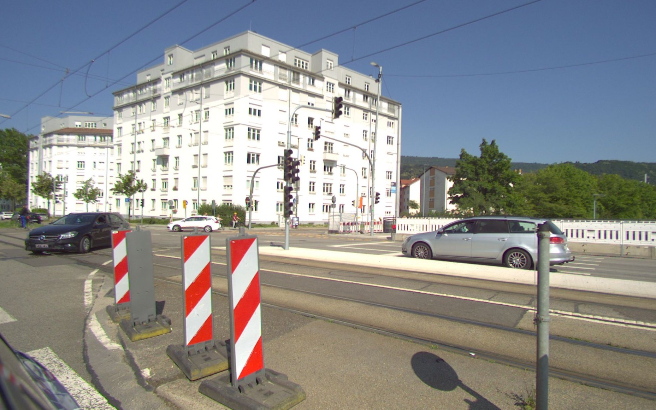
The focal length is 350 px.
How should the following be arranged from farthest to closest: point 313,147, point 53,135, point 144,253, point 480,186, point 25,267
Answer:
point 53,135, point 313,147, point 480,186, point 144,253, point 25,267

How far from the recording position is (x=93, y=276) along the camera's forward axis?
26.8 ft

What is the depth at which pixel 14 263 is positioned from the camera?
10.1 m

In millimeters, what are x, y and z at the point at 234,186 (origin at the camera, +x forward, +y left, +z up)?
(40997, 10907, 2060)

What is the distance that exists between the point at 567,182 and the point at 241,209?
148 feet

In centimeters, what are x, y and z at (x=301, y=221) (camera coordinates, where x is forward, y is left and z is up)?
(4638, 357, -217)

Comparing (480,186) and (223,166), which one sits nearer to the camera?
(480,186)

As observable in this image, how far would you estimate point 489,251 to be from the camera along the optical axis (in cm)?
978

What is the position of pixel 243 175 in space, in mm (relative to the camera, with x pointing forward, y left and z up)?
(41122, 9875, 3311)

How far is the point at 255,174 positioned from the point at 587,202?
4568 cm

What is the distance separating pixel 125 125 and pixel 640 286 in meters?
63.3

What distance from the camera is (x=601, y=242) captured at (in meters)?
15.5

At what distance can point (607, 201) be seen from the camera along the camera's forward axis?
57.8 m

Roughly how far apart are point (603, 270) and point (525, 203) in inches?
1373

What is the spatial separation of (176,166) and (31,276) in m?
42.3

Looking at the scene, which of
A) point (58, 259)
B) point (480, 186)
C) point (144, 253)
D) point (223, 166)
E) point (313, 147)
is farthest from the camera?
point (313, 147)

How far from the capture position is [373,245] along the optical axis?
1895 cm

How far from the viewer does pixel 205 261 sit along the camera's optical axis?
1047 centimetres

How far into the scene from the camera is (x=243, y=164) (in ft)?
135

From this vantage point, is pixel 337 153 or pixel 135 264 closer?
pixel 135 264

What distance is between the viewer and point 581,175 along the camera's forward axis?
57434mm

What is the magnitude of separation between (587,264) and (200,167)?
41.5 meters

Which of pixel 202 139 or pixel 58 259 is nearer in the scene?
pixel 58 259
